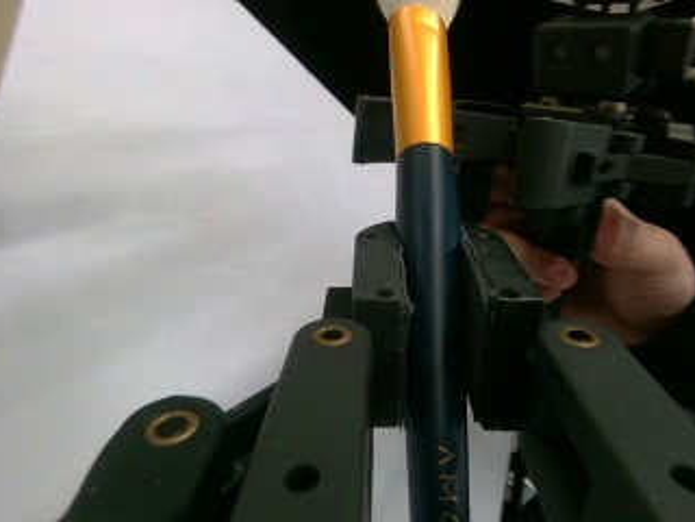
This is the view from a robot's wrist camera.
Prompt: Along the viewing direction, how far away is the point at (604, 151)? Spell it out.
Response: Fourteen centimetres.

Prompt: Looking at this photo, is the point at (109, 362) or the point at (239, 151) farther from where the picture was taken?
Response: The point at (239, 151).

Prompt: The point at (324, 351) or the point at (279, 366), farther from camera?
Response: The point at (279, 366).

Prompt: Can you tell how far the point at (20, 196) is from the camera? Spell it out.
Response: Twenty-two centimetres.

Prompt: The point at (413, 235) is how far from the camera? Spell it out.
Response: Nine centimetres.

